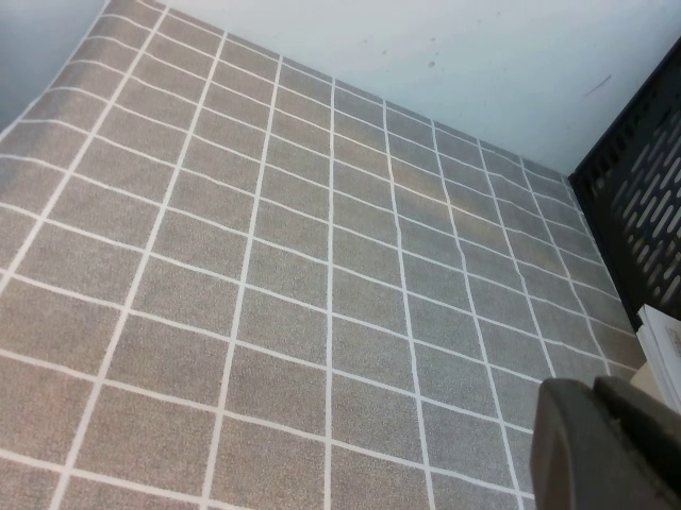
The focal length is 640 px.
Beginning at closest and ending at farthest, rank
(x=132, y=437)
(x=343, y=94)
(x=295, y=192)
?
1. (x=132, y=437)
2. (x=295, y=192)
3. (x=343, y=94)

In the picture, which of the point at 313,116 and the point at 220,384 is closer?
the point at 220,384

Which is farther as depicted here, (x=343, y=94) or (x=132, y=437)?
(x=343, y=94)

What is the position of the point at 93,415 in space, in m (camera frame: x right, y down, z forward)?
(-0.094, 0.059, 0.249)

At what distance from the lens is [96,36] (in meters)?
0.449

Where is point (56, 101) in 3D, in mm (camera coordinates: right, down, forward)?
(-166, -96, 384)

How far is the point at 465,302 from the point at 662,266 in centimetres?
18.4

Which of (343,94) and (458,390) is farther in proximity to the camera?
(343,94)

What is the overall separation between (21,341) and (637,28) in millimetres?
533

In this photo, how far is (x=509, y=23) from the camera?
54.4 cm

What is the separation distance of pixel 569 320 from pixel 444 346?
12.9 centimetres

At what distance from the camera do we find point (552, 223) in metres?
0.558

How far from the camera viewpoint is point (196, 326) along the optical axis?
302 mm

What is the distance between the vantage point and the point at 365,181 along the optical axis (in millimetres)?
470

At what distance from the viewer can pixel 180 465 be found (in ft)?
0.819

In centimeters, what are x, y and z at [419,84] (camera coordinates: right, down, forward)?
(7.4, -16.1, 57.9)

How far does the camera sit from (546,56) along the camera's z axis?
0.566m

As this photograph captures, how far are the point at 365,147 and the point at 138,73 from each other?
17.5cm

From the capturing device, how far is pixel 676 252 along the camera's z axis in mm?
483

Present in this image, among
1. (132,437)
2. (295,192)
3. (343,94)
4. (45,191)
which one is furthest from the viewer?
(343,94)

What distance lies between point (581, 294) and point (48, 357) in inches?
14.77

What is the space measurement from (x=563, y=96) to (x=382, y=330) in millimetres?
356

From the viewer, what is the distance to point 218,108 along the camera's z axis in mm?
451
